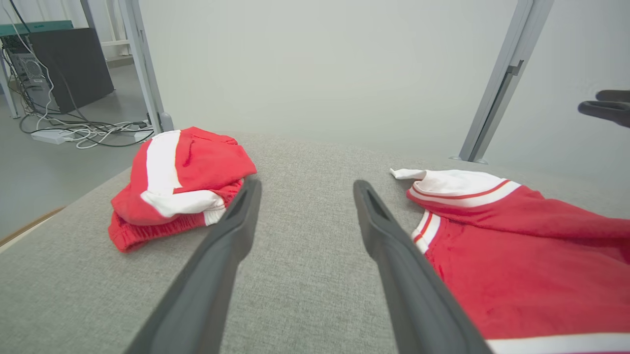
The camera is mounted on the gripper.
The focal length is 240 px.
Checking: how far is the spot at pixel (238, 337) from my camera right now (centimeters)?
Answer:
16.1 centimeters
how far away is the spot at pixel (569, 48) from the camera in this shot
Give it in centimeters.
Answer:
48.4 centimeters
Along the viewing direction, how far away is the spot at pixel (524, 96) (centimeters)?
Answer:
55.5 centimeters
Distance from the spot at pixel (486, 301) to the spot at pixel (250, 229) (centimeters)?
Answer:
19.0 centimeters
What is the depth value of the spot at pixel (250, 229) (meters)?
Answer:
0.086 meters
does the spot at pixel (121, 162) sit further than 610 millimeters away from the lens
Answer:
Yes
